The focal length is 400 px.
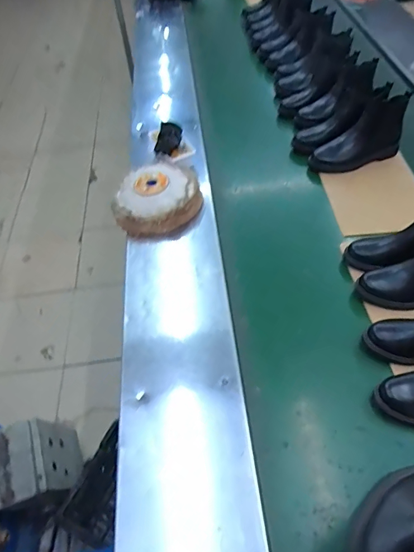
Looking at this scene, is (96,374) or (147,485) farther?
(96,374)

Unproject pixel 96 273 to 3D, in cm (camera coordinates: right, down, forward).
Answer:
(-53.8, -1.2, 196.1)

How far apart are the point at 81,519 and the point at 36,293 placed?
1.120 meters

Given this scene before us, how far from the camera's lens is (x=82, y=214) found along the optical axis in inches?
86.87

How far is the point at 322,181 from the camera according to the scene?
1115 millimetres

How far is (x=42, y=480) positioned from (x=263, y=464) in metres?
0.693

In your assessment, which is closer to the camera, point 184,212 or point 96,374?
point 184,212

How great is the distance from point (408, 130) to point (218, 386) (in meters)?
0.990

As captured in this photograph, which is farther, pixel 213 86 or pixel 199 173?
pixel 213 86

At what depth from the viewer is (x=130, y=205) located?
1.002m

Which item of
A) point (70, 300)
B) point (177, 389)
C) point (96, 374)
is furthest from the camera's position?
point (70, 300)

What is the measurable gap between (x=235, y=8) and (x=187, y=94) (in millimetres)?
1282

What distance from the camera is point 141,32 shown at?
1776 millimetres

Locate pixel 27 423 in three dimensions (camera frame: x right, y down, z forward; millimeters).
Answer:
(-508, 417, 1135)

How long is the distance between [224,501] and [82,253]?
1.565 m

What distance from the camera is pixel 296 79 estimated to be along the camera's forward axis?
133.1 centimetres

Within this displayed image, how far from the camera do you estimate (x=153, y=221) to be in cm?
98.7

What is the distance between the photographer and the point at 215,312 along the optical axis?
33.23 inches

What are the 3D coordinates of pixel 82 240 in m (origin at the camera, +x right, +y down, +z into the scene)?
(-0.633, -0.180, 2.049)

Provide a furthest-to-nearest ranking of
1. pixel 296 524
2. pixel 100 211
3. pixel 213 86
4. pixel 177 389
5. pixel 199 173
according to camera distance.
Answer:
1. pixel 100 211
2. pixel 213 86
3. pixel 199 173
4. pixel 177 389
5. pixel 296 524

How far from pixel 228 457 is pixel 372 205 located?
29.22 inches

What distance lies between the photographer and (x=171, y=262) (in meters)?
0.929

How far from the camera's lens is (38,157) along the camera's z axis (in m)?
2.572
